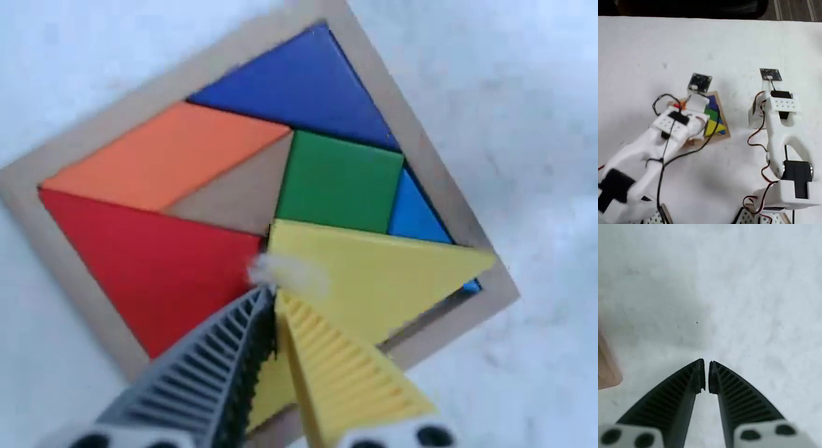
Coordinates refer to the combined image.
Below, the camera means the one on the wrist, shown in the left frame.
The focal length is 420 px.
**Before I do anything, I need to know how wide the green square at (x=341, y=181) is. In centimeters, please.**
3.5 cm

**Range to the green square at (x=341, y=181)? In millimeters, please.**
130 mm

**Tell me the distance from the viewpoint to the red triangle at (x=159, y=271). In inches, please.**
5.1 in

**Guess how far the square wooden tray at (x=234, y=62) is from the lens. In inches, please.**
5.0 in

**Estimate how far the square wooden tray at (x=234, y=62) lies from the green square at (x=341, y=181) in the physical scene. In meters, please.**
0.048 m

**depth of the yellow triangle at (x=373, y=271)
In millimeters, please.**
132 mm

